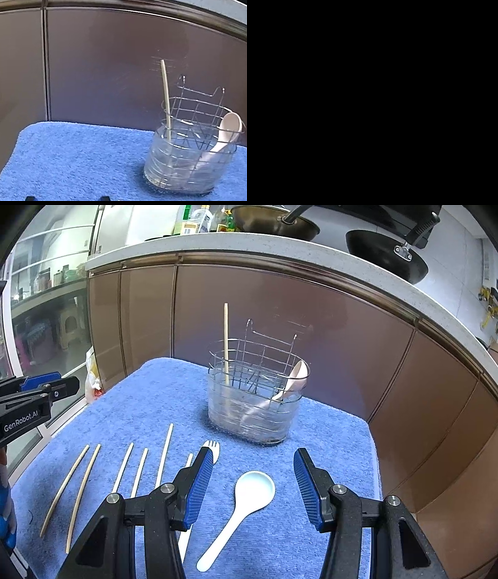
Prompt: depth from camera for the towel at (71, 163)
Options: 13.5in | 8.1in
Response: 13.5in

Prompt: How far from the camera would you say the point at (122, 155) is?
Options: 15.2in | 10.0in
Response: 15.2in

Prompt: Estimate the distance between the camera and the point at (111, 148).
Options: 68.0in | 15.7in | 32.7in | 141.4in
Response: 15.7in

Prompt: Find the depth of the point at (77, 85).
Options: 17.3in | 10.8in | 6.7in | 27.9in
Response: 17.3in

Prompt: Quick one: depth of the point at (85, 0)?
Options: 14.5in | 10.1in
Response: 14.5in

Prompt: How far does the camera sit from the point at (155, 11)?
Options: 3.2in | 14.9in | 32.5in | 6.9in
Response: 14.9in

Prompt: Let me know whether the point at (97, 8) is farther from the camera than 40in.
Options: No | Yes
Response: No

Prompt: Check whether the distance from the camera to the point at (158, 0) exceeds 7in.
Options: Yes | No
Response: Yes

